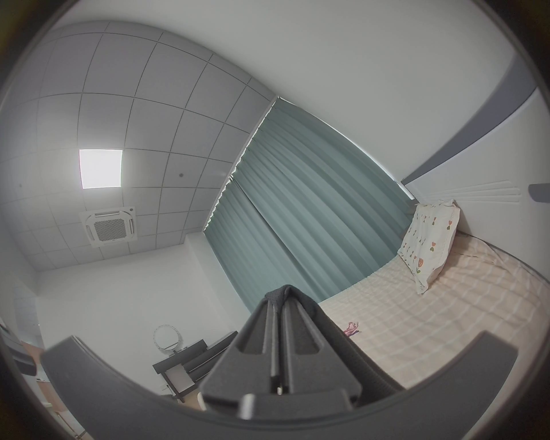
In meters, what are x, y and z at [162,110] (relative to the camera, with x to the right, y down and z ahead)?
(-1.253, -1.222, 1.170)

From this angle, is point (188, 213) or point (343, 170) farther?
point (188, 213)

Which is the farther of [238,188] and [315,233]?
[238,188]

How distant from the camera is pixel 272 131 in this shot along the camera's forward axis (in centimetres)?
203.9

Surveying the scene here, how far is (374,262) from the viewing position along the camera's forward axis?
1445mm

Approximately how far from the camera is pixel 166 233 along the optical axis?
275.0 centimetres

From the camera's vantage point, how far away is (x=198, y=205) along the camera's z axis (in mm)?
2787

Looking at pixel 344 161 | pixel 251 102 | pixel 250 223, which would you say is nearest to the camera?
pixel 344 161

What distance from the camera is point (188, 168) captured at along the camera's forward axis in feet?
6.64

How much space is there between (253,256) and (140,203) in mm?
2079

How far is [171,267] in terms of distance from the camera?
2.82 metres

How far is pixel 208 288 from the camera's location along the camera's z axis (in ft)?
9.22

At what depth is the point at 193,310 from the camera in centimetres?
248.2

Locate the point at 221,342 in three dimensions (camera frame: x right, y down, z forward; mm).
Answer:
(-950, 2198, 2119)

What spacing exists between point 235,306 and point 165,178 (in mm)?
2671

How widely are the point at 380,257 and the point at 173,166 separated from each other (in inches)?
114.92

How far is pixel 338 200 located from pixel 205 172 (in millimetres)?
2088

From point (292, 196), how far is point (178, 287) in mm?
2904

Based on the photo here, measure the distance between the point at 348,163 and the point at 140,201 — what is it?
2.97 metres

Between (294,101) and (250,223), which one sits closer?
(294,101)

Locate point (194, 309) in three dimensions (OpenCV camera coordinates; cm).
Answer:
(-161.8, 179.6, 251.0)

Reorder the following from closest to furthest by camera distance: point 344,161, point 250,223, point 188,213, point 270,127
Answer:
point 344,161, point 270,127, point 250,223, point 188,213

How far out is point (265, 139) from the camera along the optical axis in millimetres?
2141
